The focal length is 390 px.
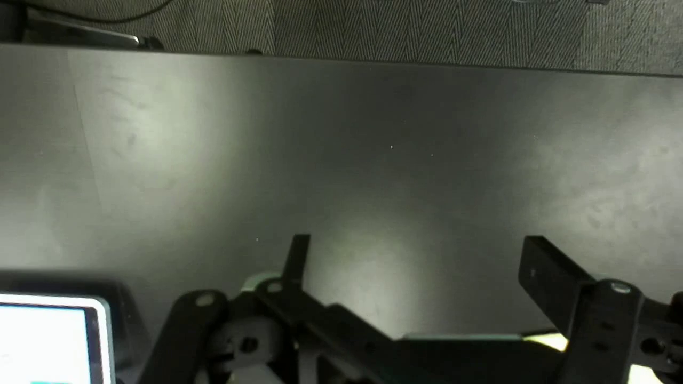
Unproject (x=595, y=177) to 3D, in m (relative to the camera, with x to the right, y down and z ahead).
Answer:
(0.278, -0.018, 0.433)

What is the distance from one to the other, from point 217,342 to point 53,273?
620mm

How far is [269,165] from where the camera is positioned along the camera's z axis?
46.8 centimetres

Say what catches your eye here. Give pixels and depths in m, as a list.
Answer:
- table (395, 139): 0.440 m

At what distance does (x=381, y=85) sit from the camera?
42.0 cm

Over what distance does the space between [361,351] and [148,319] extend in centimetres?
60.7

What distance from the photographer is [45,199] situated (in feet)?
1.712

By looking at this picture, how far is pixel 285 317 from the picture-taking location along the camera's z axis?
0.332 ft

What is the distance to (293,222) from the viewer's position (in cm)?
49.6

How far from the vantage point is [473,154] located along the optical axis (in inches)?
17.24

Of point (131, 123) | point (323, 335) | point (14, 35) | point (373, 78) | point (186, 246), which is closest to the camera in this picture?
point (323, 335)

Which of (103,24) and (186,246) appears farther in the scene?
(103,24)

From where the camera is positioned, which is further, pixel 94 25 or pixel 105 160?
pixel 94 25

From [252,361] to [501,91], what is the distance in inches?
15.17

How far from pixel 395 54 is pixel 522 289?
2.802ft

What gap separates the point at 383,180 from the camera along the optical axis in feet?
1.513

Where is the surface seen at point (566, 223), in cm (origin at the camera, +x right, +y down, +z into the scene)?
(26.0, 3.4, 45.7)

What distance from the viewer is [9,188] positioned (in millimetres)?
520
